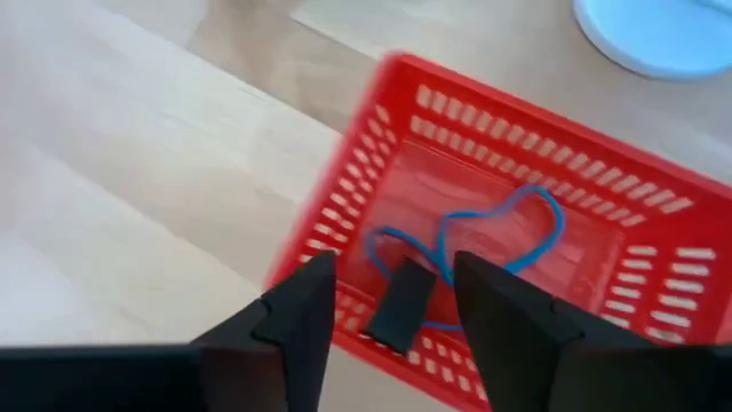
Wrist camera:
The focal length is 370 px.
Q1. Is the gap between the camera and the black clip at pixel (403, 308) smaller than 0.086 m?
A1. no

Q2. Tell me the distance from the viewpoint to the surface at (658, 385). Answer in a sentence.
A2. It's 0.043 m away.

Q3. How far back from the lens is the surface at (356, 128)? Answer in a sentence.
A3. Its depth is about 0.144 m.

Q4. Which is the more distant of the surface at (527, 90) and the red basket at pixel (342, 206)? Answer in a sentence.
A4. The surface at (527, 90) is further.

Q5. what depth is the surface at (119, 240) at
Tell me briefly.
A5. Approximately 0.204 m.

